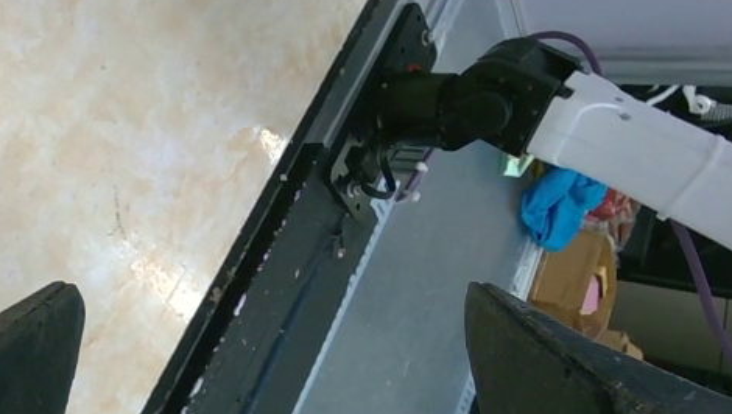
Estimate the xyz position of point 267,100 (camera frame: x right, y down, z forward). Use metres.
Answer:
(-0.070, -0.074, 0.464)

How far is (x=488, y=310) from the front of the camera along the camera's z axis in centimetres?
13.8

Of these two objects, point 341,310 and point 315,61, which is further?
point 341,310

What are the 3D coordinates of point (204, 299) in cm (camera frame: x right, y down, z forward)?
(-10.7, 6.1, 43.5)

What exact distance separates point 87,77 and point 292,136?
7.37 inches

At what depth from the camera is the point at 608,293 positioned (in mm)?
3360

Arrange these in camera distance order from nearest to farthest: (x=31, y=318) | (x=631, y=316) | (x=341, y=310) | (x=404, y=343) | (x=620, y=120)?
(x=31, y=318) < (x=620, y=120) < (x=341, y=310) < (x=404, y=343) < (x=631, y=316)

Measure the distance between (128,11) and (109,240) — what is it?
0.411 ft

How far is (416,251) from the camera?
0.695 meters

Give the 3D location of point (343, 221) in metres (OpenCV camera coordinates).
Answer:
(-0.021, 0.012, 0.561)

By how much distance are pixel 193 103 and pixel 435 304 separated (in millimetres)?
430

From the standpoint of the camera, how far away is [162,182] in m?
0.388

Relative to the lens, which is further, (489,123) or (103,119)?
(489,123)

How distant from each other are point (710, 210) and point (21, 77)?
0.425 meters

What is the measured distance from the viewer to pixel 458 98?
51.9 cm

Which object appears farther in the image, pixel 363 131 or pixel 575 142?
pixel 363 131

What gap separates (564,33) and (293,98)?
0.482 metres

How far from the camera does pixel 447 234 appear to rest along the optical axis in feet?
2.487

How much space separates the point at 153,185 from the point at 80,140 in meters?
0.058

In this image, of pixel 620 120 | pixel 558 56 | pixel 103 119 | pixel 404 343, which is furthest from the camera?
pixel 404 343

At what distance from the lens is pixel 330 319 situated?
1.858 feet

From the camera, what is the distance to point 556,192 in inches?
37.31

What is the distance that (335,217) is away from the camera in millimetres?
555
